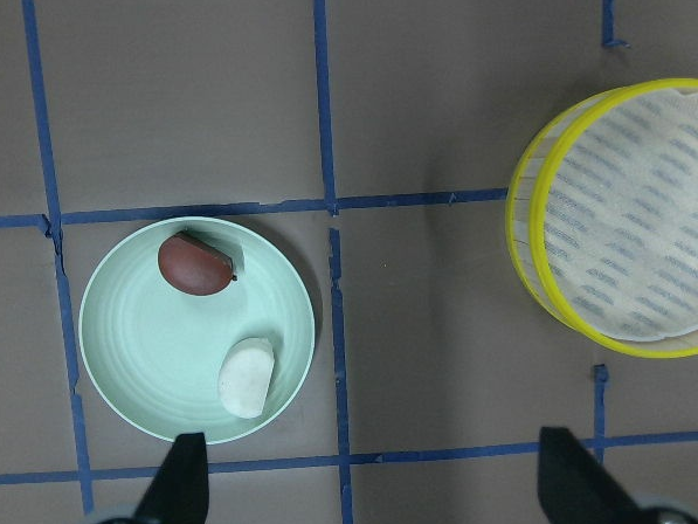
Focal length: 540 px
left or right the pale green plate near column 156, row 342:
left
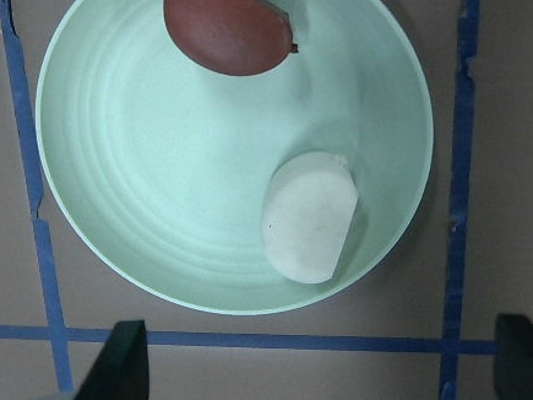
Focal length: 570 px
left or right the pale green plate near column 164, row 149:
left
